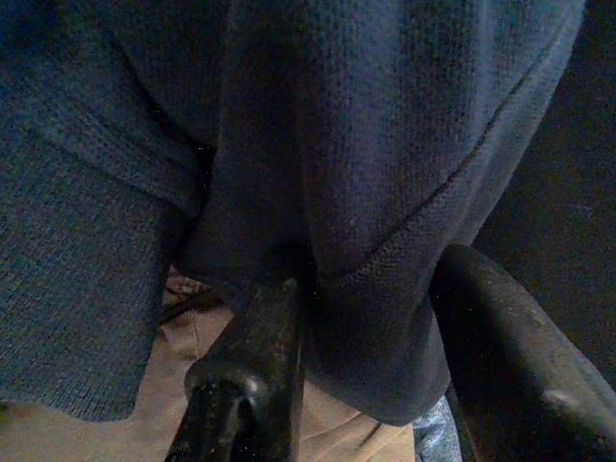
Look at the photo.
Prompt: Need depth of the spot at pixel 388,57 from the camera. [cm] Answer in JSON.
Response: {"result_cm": 5.5}

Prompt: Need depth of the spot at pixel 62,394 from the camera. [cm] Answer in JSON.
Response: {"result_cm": 8.8}

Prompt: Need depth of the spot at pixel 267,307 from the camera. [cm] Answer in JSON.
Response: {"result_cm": 6.7}

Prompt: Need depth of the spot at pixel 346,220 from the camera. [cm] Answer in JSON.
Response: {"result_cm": 6.5}

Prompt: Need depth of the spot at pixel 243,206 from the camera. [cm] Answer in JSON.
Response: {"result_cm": 9.2}

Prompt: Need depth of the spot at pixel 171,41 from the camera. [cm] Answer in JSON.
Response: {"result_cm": 6.7}

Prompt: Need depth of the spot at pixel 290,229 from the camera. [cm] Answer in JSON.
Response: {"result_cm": 8.9}

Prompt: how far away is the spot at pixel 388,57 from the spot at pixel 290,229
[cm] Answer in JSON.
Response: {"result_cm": 4.5}

